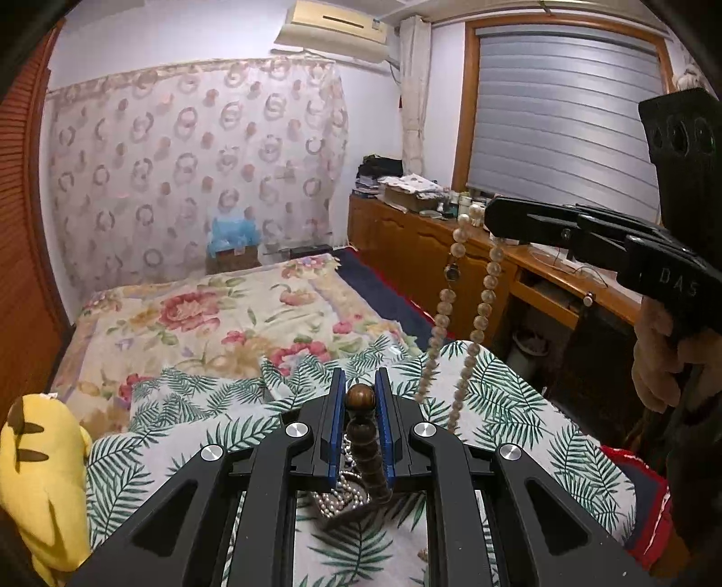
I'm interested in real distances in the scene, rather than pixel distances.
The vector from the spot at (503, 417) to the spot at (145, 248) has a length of 213.4 centimetres.
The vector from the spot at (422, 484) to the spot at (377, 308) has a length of 107.0 centimetres.
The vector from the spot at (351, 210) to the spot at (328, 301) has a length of 135.9 centimetres.
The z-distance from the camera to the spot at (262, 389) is 67.4 centimetres.
